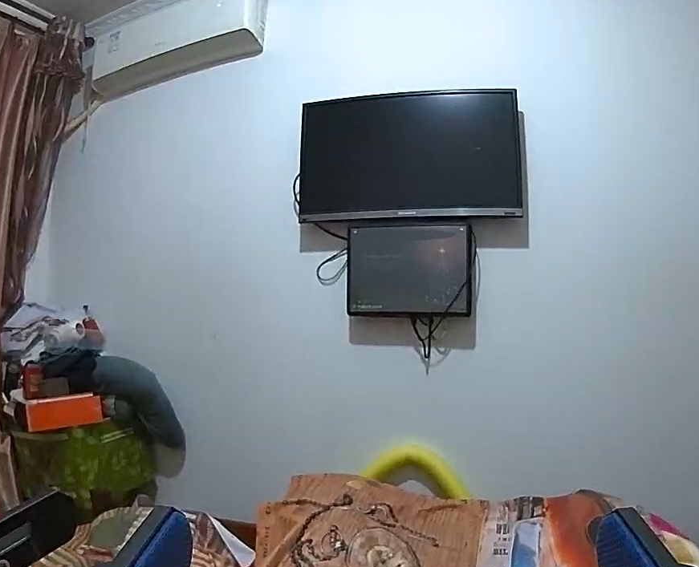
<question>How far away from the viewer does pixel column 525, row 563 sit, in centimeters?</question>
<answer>71.9 centimeters</answer>
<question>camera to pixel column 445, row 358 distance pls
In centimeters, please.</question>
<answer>156.0 centimeters</answer>
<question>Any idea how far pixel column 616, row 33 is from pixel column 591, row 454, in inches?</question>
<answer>59.5 inches</answer>
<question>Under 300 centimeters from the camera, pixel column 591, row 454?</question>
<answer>Yes</answer>
